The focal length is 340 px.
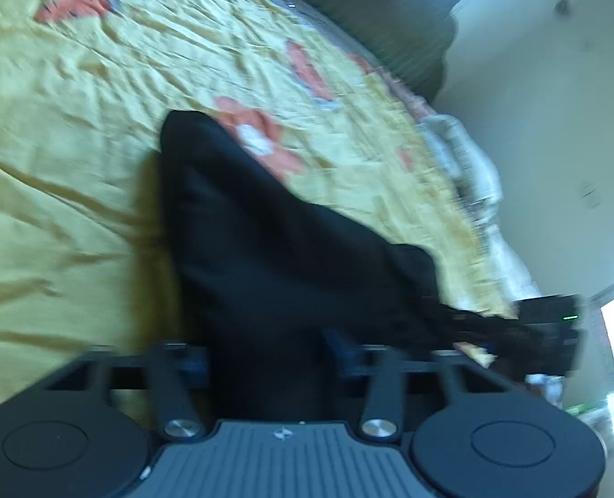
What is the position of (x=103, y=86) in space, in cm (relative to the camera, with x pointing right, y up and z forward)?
(-13.0, 10.7, 17.0)

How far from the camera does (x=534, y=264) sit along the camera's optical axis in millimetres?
1692

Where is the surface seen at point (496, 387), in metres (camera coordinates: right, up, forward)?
(0.052, -0.037, 0.075)

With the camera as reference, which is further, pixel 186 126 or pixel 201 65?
pixel 201 65

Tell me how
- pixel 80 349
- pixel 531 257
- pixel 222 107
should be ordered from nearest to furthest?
pixel 80 349 < pixel 222 107 < pixel 531 257

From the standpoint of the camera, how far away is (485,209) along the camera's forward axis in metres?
1.096

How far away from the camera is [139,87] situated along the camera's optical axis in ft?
0.637

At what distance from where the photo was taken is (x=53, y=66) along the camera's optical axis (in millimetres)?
144

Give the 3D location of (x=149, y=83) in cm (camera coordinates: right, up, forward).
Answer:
(-11.2, 12.2, 20.4)

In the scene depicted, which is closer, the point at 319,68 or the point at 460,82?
the point at 319,68

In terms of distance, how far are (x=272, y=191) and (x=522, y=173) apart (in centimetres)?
215.8

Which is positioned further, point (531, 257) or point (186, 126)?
point (531, 257)

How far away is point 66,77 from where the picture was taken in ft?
0.490

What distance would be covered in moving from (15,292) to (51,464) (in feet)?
0.267

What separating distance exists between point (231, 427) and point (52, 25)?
0.284m

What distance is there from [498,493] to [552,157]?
227.6cm

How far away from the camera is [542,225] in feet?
5.484

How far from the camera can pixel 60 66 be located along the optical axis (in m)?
0.148

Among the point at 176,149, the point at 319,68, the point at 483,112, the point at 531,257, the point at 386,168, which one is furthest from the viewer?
the point at 483,112

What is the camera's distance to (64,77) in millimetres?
148

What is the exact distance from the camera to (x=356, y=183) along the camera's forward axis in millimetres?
365

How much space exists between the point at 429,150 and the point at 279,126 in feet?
2.101

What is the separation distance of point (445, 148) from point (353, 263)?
3.269 feet
